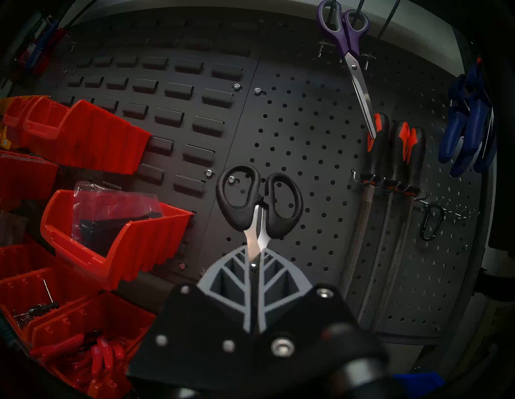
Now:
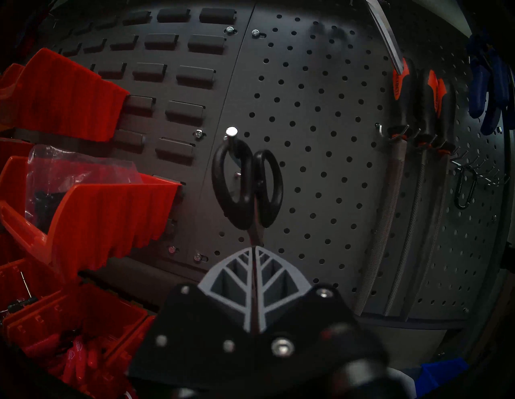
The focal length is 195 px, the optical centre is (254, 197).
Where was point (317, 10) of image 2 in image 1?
[309, 69]
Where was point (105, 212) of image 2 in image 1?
[142, 239]
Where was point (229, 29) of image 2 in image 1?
[236, 86]
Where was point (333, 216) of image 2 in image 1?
[314, 244]
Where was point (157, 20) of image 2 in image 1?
[174, 68]
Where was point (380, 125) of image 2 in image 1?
[354, 172]
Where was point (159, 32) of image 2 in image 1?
[177, 82]
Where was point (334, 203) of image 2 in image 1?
[315, 233]
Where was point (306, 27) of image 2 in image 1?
[299, 86]
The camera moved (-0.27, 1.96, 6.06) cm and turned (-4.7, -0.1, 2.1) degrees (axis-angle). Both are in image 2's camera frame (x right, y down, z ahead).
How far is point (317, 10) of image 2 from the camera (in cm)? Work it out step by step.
In image 1: (309, 69)
Lens distortion: too large to triangulate
Depth ≈ 22.4 cm
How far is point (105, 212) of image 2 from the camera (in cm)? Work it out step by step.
In image 1: (142, 239)
Lens distortion: too large to triangulate
Depth ≈ 13.0 cm
